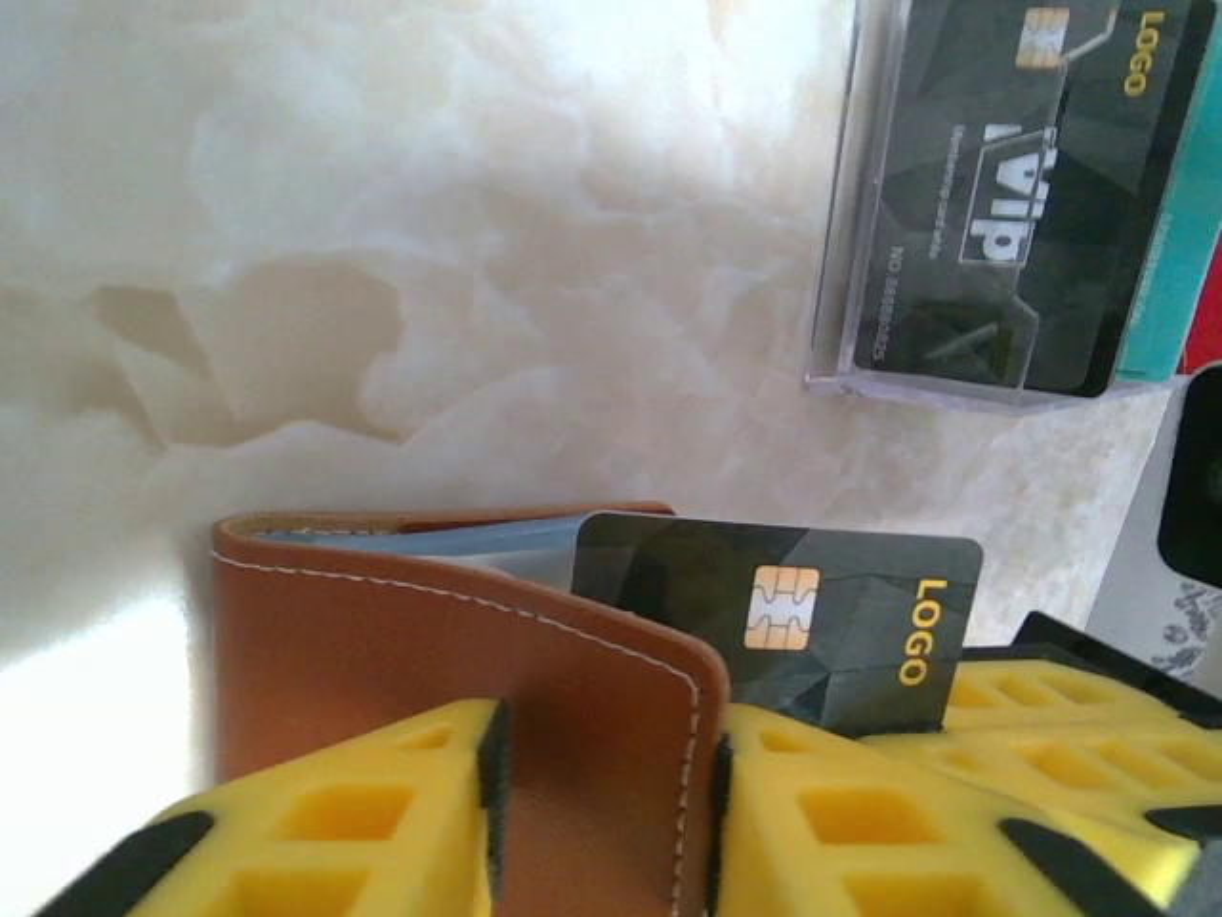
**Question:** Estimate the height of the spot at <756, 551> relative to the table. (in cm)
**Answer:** 5.9 cm.

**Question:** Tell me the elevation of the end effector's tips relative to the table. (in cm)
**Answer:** 5.1 cm.

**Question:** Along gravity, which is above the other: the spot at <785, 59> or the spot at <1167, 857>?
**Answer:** The spot at <1167, 857>.

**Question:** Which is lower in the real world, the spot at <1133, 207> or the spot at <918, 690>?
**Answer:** The spot at <1133, 207>.

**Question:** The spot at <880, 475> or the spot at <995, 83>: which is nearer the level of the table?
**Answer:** The spot at <880, 475>.

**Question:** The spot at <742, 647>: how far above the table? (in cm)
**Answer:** 6.0 cm.

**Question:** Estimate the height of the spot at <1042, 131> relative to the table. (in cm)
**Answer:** 3.6 cm.

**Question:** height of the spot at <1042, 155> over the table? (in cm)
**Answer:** 3.7 cm.

